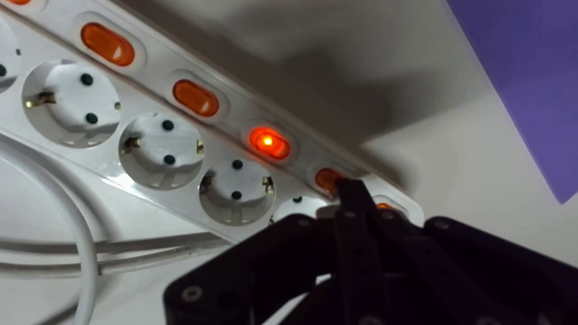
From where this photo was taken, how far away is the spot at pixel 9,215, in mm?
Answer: The depth is 190 mm.
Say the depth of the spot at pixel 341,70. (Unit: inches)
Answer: About 7.8 in from the camera.
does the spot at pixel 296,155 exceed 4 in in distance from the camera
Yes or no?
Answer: Yes.
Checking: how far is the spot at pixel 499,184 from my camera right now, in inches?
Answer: The depth is 9.7 in.
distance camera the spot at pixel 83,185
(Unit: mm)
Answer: The spot at pixel 83,185 sits about 192 mm away.
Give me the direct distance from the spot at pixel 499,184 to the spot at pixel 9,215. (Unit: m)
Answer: Around 0.322 m.
